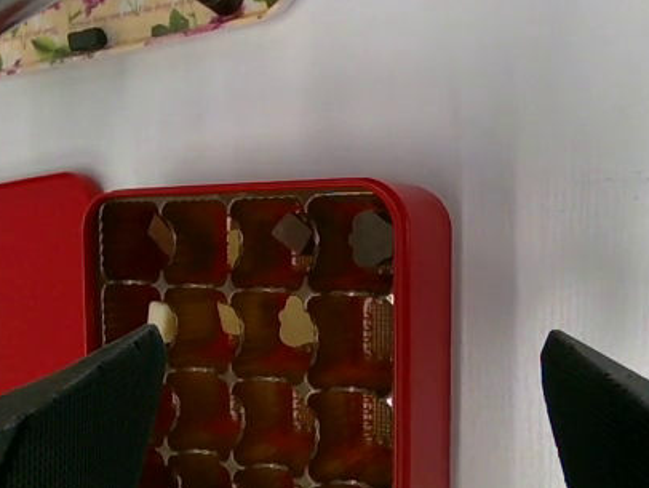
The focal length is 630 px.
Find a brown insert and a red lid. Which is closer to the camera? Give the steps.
Brown insert: pixel (280, 436), depth ≈ 31.7 cm
Red lid: pixel (5, 242), depth ≈ 44.7 cm
Comparison: 31.7 < 44.7
Closer to the camera: brown insert
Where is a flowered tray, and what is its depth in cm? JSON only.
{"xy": [141, 4], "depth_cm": 37.2}
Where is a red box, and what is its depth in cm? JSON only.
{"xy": [24, 276], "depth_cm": 44.0}
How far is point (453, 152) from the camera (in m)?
0.29
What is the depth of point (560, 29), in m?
0.27
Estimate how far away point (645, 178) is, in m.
0.26
